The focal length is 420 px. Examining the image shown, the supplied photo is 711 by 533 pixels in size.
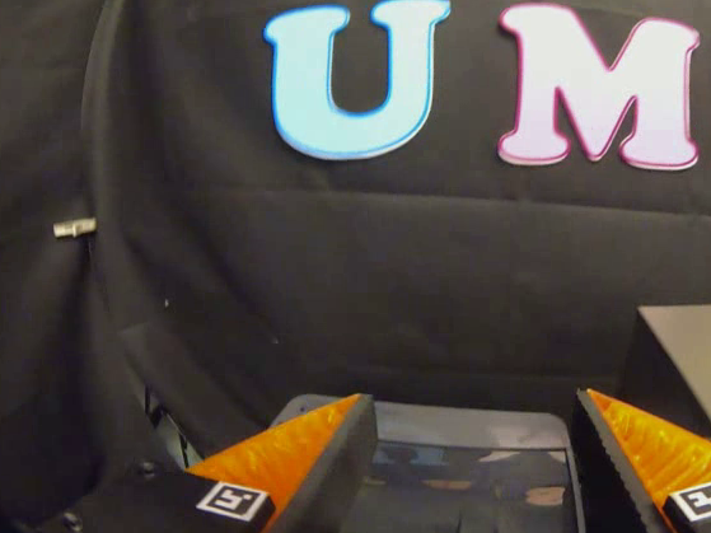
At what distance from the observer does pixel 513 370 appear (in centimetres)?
64.3

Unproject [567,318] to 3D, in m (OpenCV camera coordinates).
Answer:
(0.323, 0.099, 0.582)

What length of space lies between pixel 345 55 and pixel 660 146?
0.482m

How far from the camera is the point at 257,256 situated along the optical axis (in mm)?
680

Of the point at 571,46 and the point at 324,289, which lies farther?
the point at 324,289

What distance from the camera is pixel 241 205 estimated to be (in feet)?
2.139

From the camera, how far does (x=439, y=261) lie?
60.1 cm

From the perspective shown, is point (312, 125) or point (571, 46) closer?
point (571, 46)

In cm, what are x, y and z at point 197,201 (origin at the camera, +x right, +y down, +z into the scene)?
(-27.8, -11.8, 67.6)

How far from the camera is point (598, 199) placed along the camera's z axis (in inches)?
19.76

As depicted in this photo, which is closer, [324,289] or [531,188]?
[531,188]

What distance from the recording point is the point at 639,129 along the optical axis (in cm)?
44.8

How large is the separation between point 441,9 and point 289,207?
0.399 metres

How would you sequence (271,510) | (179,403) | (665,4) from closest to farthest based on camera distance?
(271,510), (665,4), (179,403)

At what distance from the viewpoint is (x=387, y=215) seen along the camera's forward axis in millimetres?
594

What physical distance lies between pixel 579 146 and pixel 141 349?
998 mm

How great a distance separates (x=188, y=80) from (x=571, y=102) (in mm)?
614

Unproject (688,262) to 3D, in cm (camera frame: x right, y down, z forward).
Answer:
(50.6, 0.2, 49.3)

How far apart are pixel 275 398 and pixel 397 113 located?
64.9 cm

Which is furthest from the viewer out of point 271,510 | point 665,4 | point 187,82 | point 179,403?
point 179,403

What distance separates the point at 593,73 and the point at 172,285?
82.7cm

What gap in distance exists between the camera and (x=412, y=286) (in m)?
0.627

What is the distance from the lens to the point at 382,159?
1.853ft
